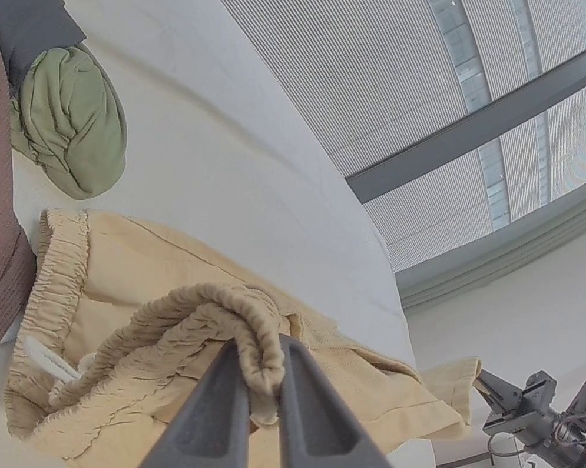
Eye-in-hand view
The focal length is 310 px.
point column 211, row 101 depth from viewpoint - 0.458 m
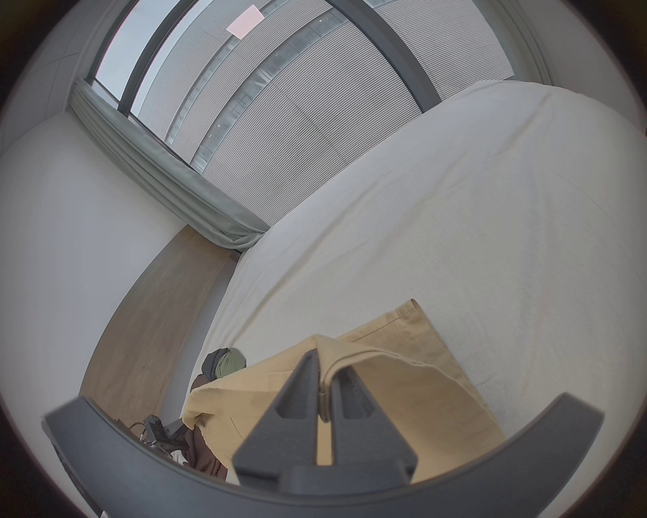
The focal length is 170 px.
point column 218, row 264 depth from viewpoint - 1.091 m
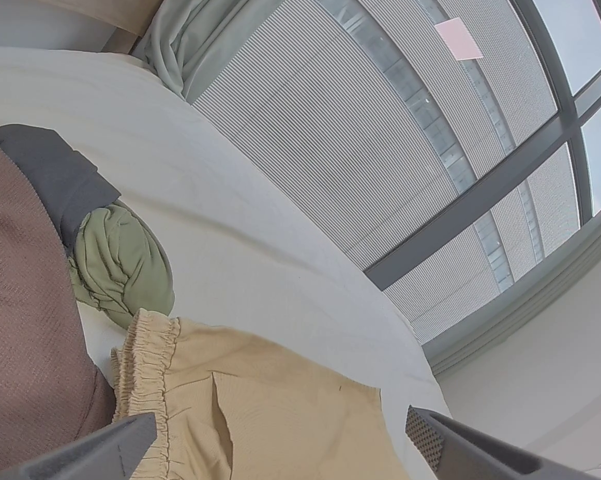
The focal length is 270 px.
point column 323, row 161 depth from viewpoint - 1.263 m
